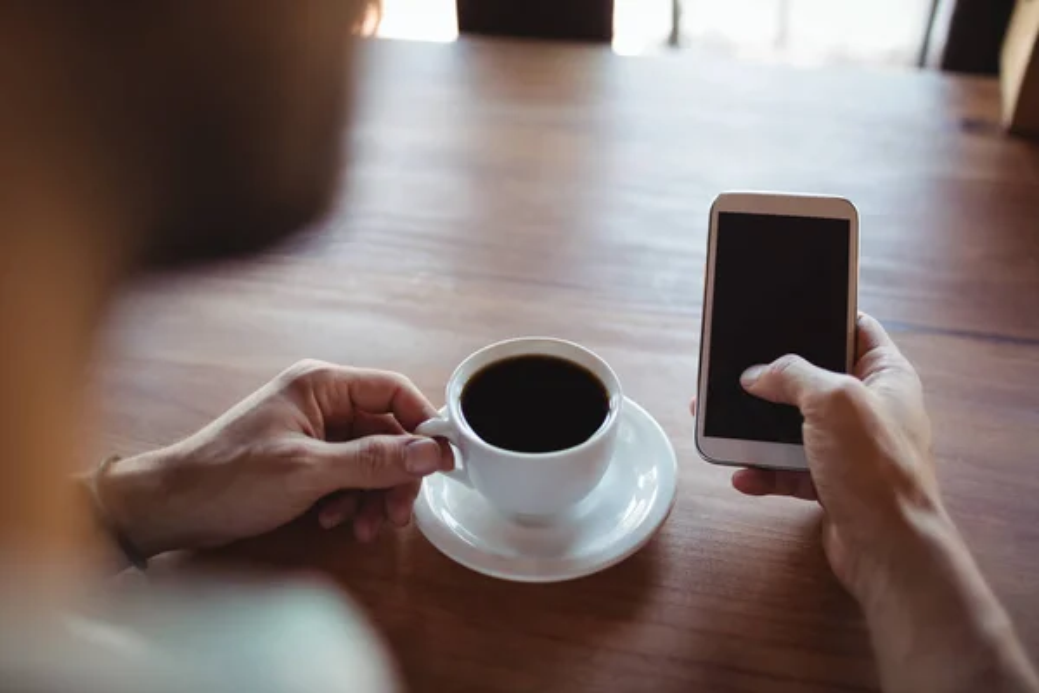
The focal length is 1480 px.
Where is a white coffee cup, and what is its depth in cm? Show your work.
Position in the image: (527, 468)
Endpoints: (416, 430), (613, 447)
Span in pixels = √((613 - 416)² + (447 - 430)²) = 198 px
Physical span ≈ 10.9 cm
Depth = focal length · physical span / span in pixels = 1480 · 10.9 / 198 = 81.5 cm
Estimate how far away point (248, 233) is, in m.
1.104
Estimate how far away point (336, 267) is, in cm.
106.9
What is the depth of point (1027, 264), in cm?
104.5
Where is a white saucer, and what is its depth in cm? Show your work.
Position in the image: (572, 534)
Endpoints: (437, 548), (676, 482)
Span in pixels = √((676 - 437)² + (548 - 482)²) = 248 px
Physical span ≈ 14.3 cm
Depth = focal length · physical span / span in pixels = 1480 · 14.3 / 248 = 85.3 cm
